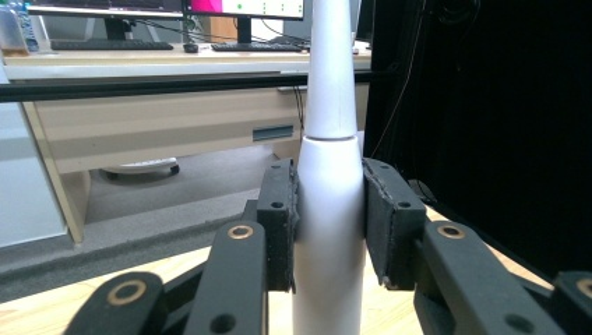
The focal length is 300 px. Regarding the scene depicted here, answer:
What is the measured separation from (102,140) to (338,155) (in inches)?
49.41

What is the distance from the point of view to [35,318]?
0.31 m

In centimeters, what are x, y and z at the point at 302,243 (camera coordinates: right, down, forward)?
(0.2, 2.3, 9.4)

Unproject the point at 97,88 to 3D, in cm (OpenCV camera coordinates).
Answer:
(-53.2, -21.1, 80.2)

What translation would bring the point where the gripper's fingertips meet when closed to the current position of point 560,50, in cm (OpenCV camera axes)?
(68.8, -31.1, 68.3)

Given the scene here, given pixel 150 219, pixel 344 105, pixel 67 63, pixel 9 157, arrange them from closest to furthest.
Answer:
pixel 344 105 → pixel 67 63 → pixel 9 157 → pixel 150 219

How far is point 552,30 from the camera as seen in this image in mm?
804

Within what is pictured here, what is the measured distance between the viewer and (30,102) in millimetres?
958

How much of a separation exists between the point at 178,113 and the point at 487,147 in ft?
3.73

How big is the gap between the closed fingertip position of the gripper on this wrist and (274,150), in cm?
188.3

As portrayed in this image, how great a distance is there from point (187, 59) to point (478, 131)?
3.508 ft

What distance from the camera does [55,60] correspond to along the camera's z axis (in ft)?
3.00

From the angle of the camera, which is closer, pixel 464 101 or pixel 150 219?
pixel 464 101

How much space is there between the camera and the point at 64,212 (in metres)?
1.13

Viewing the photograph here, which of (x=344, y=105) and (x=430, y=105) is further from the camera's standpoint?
(x=430, y=105)

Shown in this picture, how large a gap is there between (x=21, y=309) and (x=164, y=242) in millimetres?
953

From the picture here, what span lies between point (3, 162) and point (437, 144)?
1.53m

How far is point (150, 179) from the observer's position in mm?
1657

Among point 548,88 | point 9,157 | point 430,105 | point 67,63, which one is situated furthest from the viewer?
point 430,105

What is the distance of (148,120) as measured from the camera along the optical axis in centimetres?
115.1

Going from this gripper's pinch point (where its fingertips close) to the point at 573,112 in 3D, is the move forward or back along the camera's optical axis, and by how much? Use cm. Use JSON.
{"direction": "forward", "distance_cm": 67.9}

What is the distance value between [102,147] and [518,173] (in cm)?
143.0

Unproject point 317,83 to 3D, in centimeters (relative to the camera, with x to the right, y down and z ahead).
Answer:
(0.6, -2.5, 8.9)

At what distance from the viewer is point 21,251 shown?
1097 millimetres

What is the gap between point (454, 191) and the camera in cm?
117.9

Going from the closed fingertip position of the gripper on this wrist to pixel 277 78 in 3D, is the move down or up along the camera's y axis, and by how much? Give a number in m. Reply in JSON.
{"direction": "up", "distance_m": 0.292}

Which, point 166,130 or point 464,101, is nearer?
point 464,101
